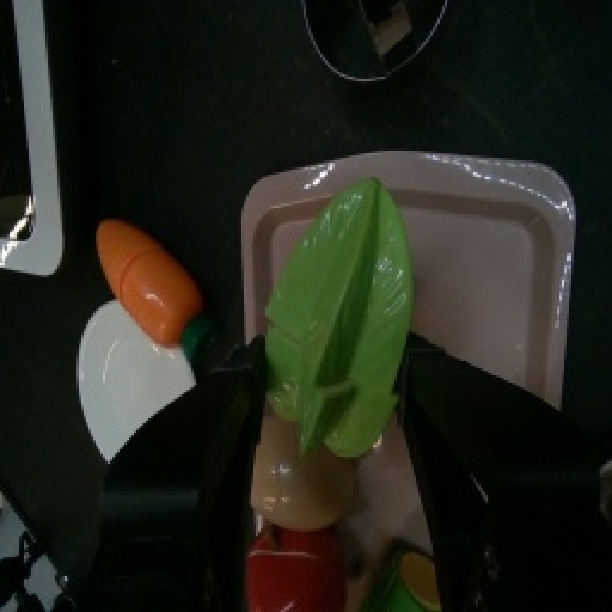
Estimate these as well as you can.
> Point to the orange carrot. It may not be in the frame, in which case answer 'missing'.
<149, 278>
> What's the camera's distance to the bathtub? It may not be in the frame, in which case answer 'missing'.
missing
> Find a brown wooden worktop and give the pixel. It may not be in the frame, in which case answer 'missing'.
missing
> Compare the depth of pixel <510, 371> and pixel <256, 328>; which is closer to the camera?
pixel <510, 371>
